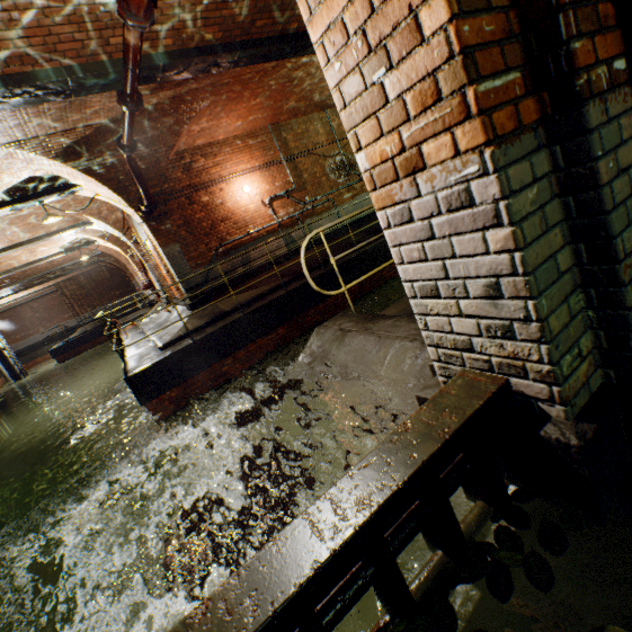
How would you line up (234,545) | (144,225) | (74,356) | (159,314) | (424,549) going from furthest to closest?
(74,356) > (159,314) > (144,225) > (234,545) > (424,549)

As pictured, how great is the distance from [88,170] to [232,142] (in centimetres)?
405

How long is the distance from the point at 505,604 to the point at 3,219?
13.9m

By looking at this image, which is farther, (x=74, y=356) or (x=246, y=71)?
(x=74, y=356)

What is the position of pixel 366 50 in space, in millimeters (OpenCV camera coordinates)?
(194, -1005, 1311)

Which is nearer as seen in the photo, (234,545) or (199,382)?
(234,545)

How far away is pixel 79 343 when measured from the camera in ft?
93.3

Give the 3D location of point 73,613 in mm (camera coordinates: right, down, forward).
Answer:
(-1740, 2143, 2790)

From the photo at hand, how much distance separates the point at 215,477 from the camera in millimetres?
8561

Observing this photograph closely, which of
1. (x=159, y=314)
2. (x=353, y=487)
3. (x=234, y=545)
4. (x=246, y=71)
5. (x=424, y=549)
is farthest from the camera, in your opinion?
(x=159, y=314)

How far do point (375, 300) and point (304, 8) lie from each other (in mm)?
9275

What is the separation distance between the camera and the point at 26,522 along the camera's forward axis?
52.2 feet

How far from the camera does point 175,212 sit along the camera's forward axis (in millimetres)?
9956

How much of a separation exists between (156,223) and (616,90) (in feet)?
32.7

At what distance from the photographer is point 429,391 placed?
1.97 metres

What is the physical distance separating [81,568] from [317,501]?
10.2 feet

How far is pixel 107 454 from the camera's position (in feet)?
61.0

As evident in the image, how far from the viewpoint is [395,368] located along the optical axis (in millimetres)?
2843

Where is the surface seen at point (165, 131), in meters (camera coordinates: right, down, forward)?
(-3.50, -4.32, 8.40)

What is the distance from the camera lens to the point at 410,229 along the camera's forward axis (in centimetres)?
158

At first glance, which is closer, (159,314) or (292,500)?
(292,500)

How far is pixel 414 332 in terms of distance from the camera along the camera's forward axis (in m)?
3.01

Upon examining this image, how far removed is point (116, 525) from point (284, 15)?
15.0m
